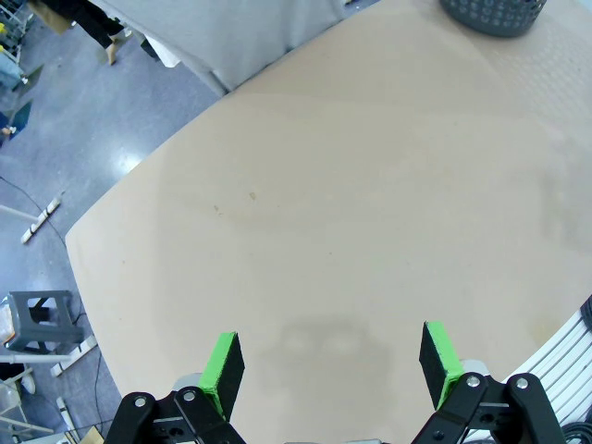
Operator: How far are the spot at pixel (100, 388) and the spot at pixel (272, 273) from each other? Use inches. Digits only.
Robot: 64.7
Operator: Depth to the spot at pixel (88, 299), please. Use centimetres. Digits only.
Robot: 50.7
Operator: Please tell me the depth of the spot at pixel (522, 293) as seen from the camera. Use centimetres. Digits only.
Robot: 35.4
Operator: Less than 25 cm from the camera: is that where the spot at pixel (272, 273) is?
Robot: no
